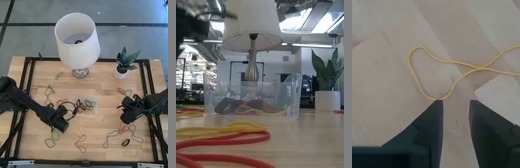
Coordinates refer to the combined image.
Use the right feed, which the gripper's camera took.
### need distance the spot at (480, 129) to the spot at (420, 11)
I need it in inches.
about 6.5 in

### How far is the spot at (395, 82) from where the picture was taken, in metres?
about 0.206 m

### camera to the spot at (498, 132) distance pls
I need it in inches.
about 2.8 in

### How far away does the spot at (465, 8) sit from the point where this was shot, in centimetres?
about 20.9 cm

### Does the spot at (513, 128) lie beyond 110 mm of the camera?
nope

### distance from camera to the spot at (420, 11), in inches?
about 8.3 in

